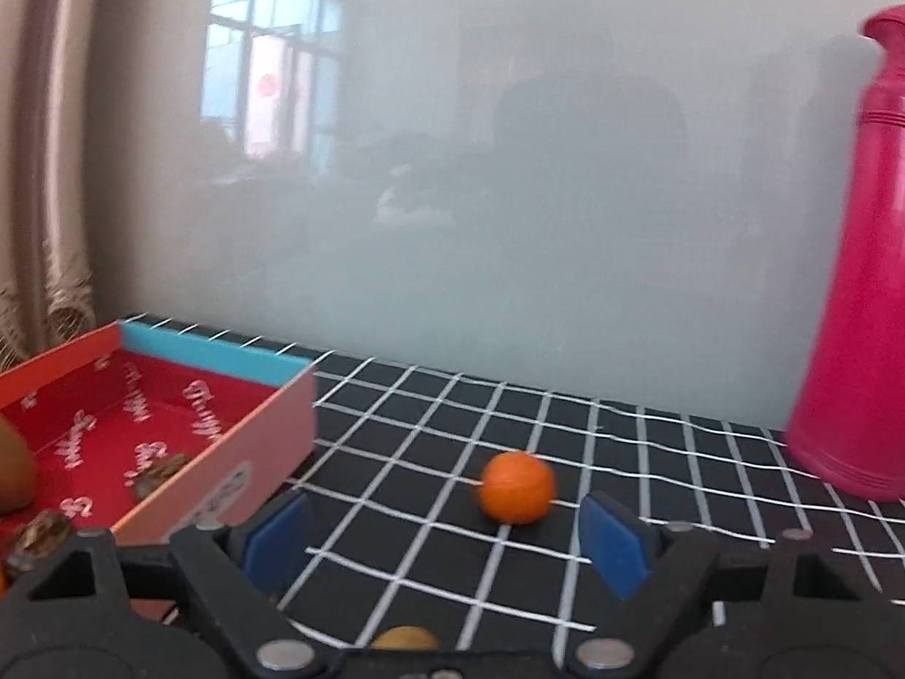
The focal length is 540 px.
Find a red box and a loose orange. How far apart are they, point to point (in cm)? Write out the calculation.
Red box: pixel (221, 459), depth ≈ 22.0 cm
Loose orange: pixel (517, 486), depth ≈ 26.9 cm
Offset in the image plane ≈ 13.5 cm
Depth offset = 26.9 - 22.0 = 4.9 cm
Distance = sqrt(offset in the image plane^2 + depth offset^2) = sqrt(13.5^2 + 4.9^2) = 14.4 cm
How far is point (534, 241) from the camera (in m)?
0.441
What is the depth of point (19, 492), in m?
0.209
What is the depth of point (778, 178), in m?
0.366
